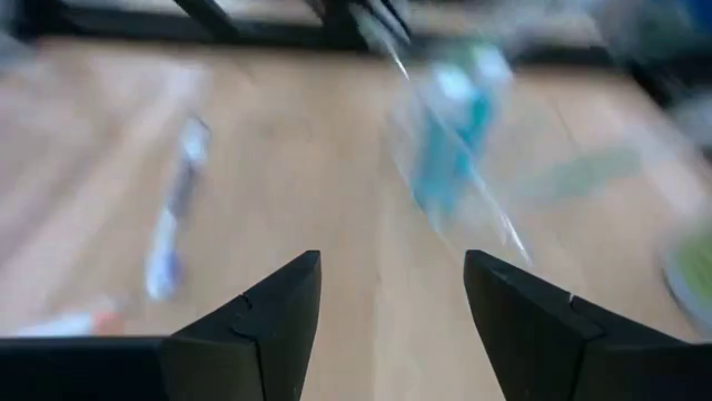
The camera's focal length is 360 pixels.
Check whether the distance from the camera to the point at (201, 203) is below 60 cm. Yes.
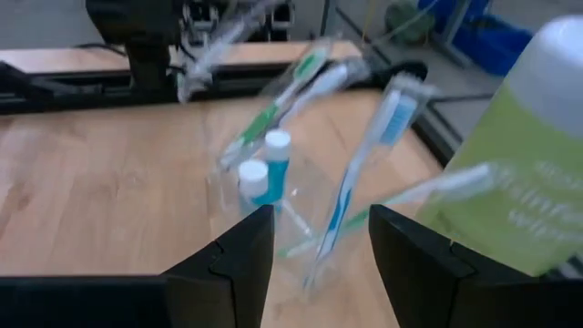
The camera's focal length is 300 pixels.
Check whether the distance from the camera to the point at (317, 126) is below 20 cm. No.
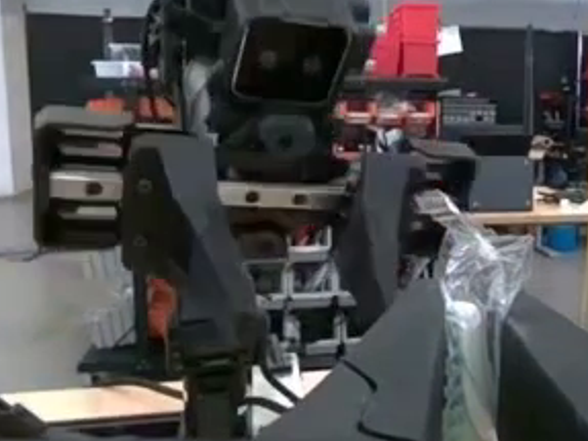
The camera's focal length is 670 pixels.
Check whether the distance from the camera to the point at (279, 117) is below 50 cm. Yes.
